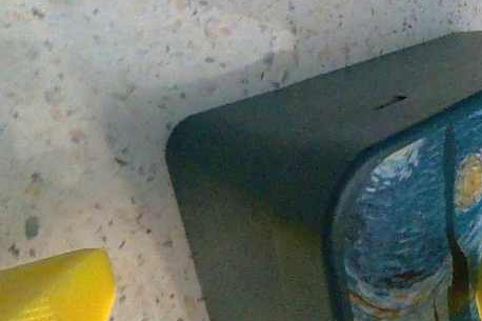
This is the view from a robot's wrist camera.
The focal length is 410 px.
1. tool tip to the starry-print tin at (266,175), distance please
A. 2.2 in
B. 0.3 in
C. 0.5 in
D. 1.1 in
D. 1.1 in
